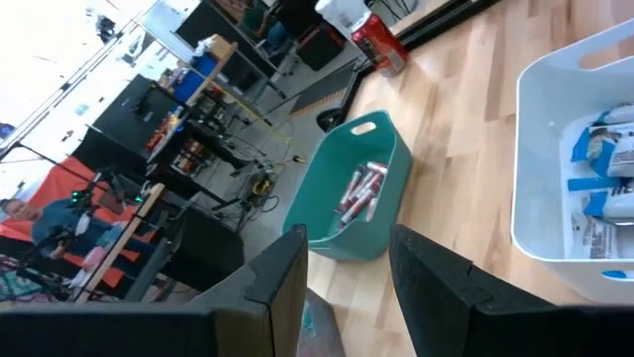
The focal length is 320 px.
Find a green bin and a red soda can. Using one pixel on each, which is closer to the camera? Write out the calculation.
Green bin: pixel (355, 243), depth ≈ 36.9 cm
Red soda can: pixel (379, 45), depth ≈ 61.0 cm
Depths: 36.9 < 61.0
Answer: green bin
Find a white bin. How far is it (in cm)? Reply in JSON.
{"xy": [567, 93], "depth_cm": 28.8}
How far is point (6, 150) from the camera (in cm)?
323.6
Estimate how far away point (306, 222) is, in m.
0.476
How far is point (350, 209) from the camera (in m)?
0.471
